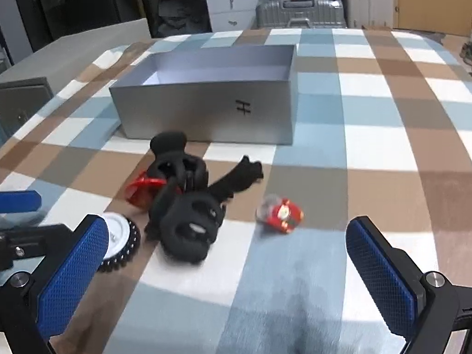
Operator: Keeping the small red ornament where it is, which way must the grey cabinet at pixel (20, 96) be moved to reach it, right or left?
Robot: right
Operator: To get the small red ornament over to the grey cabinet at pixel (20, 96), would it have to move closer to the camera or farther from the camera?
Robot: farther
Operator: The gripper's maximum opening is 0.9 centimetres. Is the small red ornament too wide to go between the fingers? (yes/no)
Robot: yes
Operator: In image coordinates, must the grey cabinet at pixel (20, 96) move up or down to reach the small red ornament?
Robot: down
